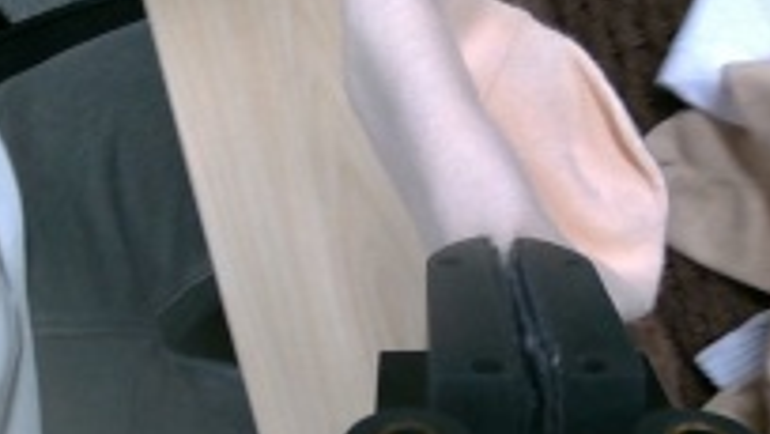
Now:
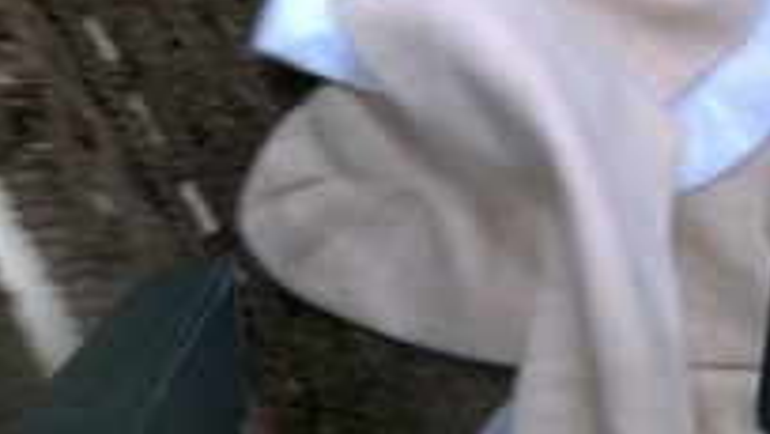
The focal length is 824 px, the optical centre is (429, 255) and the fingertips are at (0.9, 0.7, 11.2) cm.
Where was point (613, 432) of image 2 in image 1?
out of view
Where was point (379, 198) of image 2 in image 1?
[708, 181]
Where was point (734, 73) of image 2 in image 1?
out of view
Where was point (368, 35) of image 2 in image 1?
[744, 89]
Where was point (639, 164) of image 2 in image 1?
out of view
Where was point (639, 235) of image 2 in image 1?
out of view
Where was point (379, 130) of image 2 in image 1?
[718, 141]
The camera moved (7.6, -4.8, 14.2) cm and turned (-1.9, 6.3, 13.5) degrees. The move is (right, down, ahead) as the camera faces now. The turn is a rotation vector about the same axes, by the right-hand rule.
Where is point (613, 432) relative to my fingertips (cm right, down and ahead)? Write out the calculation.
Match in image 1: out of view, so can't triangulate
Depth ≈ 13.7 cm
Right of the camera = (x - centre x) × depth / focal length = (613 - 429) × 13.7 / 824 = 3.1 cm
Down from the camera = (y - centre y) × depth / focal length = (432 - 255) × 13.7 / 824 = 2.9 cm
Offset = (right, down, depth) - fingertips = (3.1, 2.9, 13.7) - (0.9, 0.7, 11.2) = (2.2, 2.2, 2.5) cm
Between the fingers? no
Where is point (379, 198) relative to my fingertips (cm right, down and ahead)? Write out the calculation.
Match in image 1: (708, 181)
Lens distortion: small
With the camera's turn undone = (708, 181) rotated by (1.9, -6.3, -13.5) degrees = (585, 105)
Shift in x = 585 - 379 = 206 px
Pixels from centre = 585 - 429 = 156 px
Depth = (focal length × move right - pixels from centre × move ahead) / shift = (824 × 7.6 - 156 × 14.2) / 206 = (6262.4 - 2215.2) / 206 = 4047.2 / 206 = 19.6 cm
Right of the camera = (x - centre x) × depth / focal length = (379 - 429) × 19.6 / 824 = -1.2 cm
Down from the camera = (y - centre y) × depth / focal length = (198 - 255) × 19.6 / 824 = -1.4 cm
Offset = (right, down, depth) - fingertips = (-1.2, -1.4, 19.6) - (0.9, 0.7, 11.2) = (-2.1, -2.1, 8.4) cm
Between the fingers? no
